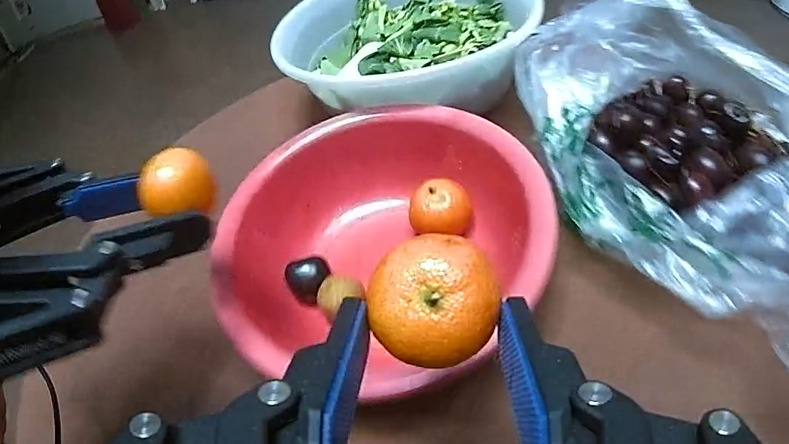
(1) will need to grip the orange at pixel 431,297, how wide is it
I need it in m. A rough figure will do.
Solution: About 0.04 m
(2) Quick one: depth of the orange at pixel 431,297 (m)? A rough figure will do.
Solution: About 0.11 m
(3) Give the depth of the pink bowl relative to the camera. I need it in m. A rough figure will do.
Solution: About 0.30 m
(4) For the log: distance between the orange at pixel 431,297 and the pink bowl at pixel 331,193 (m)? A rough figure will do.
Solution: About 0.20 m
